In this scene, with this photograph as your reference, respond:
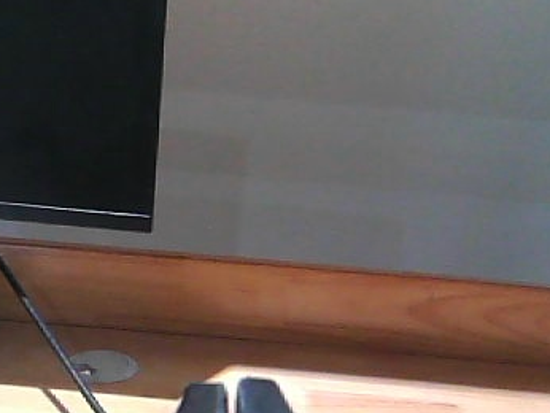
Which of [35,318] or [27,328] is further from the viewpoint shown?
[27,328]

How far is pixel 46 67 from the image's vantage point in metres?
0.545

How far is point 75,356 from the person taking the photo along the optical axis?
695 mm

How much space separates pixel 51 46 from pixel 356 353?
42.0 cm

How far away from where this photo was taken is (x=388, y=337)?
787mm

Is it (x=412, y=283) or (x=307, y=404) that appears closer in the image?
(x=307, y=404)

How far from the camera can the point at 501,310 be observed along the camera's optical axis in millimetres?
788

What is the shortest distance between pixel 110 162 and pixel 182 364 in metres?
0.234

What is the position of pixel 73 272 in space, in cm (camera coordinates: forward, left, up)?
(75.2, 19.7, -6.4)

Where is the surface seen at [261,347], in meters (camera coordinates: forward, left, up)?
(0.761, 0.013, -0.138)

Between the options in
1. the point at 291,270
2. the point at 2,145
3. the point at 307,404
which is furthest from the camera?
the point at 291,270

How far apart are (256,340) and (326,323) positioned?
7.2 cm

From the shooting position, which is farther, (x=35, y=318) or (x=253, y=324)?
(x=253, y=324)

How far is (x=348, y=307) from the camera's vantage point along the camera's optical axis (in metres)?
0.777

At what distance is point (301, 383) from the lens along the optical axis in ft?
2.282

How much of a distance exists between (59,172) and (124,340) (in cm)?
24.1

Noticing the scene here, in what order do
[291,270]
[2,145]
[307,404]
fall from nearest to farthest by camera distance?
[2,145] → [307,404] → [291,270]

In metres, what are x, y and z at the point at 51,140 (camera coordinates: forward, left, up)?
(0.553, 0.160, 0.048)

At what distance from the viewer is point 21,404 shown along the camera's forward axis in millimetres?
610

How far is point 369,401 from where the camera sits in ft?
2.224

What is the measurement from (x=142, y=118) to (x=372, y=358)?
35.5 centimetres

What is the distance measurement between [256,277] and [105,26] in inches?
12.23

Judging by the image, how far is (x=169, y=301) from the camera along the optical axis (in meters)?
0.765
